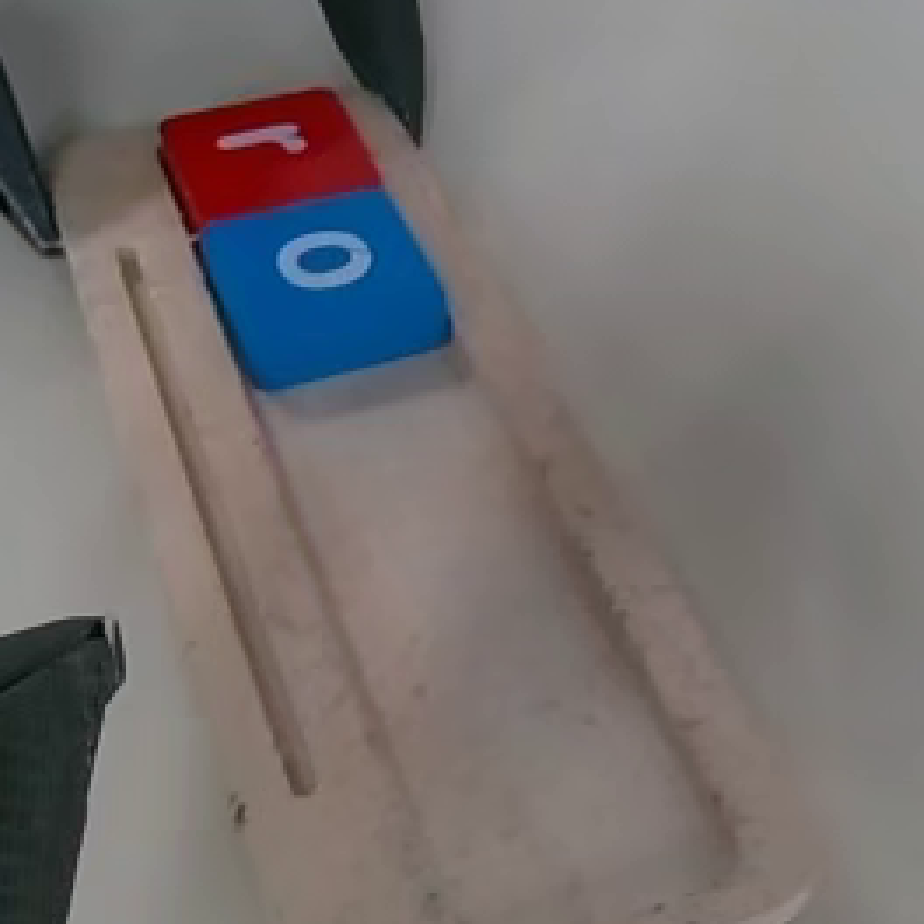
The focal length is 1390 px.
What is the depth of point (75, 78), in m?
0.270
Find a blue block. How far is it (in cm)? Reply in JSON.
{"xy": [323, 285], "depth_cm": 22.3}
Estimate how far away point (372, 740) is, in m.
0.176
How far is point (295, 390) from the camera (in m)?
0.215
